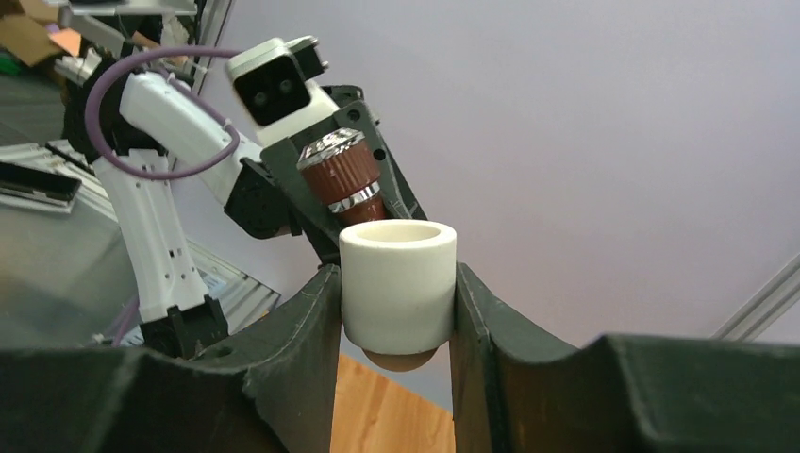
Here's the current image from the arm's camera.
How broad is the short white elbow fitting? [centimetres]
3.2 cm.
